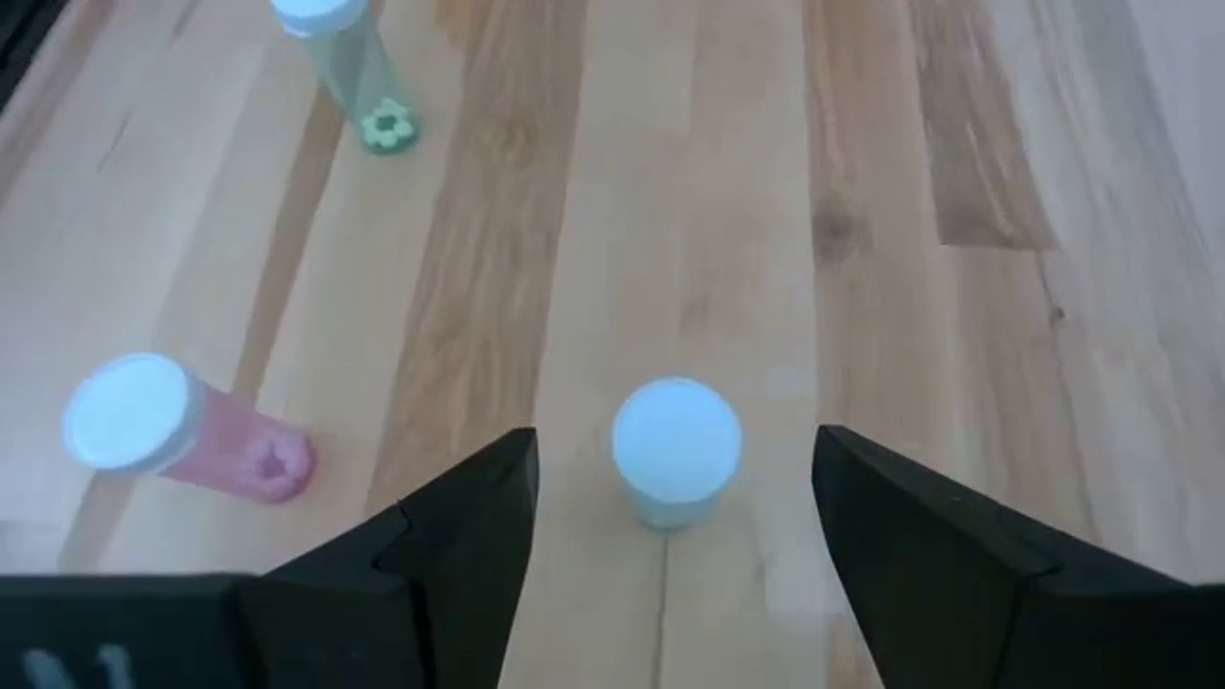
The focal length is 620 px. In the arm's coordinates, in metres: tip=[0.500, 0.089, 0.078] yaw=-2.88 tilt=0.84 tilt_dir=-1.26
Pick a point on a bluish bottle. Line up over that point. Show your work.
Bluish bottle: pixel (674, 450)
Spot straight below the gripper: (679, 474)
Gap right in the image: about -0.001 m
Gap up in the image: about 0.005 m
Image right, in the arm's axes = (cos(yaw), sin(yaw)) = (cos(-2.88), sin(-2.88)) = (-0.966, -0.259)
Image up, in the arm's axes = (-sin(yaw), cos(yaw)) = (0.259, -0.966)
Move = gap right * image right + gap up * image up = -0.001 * (-0.966, -0.259) + 0.005 * (0.259, -0.966) = (0.002, -0.005) m
Goal = tip + move = (0.500, 0.089) + (0.002, -0.005) = (0.502, 0.084) m
Distance to move = sqrt(0.002^2 + (-0.005)^2) = 0.005 m
Lined up before moving (within 0.02 m)? 0.005 < 0.02, so yes
